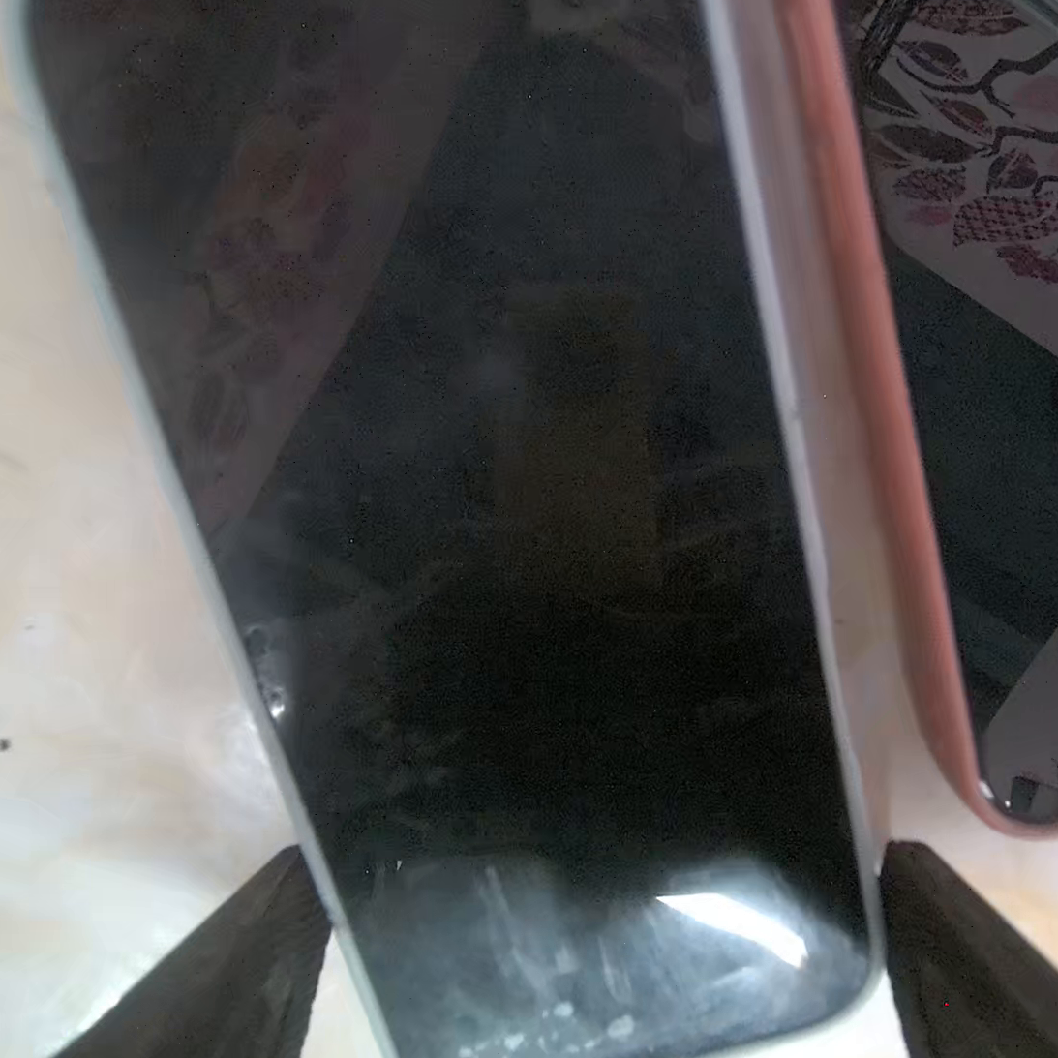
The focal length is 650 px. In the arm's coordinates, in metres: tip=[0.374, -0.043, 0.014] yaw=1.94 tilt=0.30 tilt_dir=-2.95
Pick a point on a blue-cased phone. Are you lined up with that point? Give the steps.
Blue-cased phone: pixel (514, 463)
Where the gripper would land: (594, 884)
Gap right in the image ≈ -0.009 m
Gap up in the image ≈ 0.059 m
Image right, in the arm's axes = (cos(yaw), sin(yaw)) = (cos(1.94), sin(1.94)) = (-0.361, 0.933)
Image up, in the arm's axes = (-sin(yaw), cos(yaw)) = (-0.933, -0.361)
Move = gap right · image right + gap up · image up = -0.009 · (-0.361, 0.933) + 0.059 · (-0.933, -0.361) = (-0.052, -0.030) m
Target = tip + move = (0.374, -0.043) + (-0.052, -0.030) = (0.322, -0.073) m
Distance to move = √((-0.052)² + (-0.030)²) = 0.060 m
Lined up (within 0.02 m)? 0.060 ≥ 0.02, so no
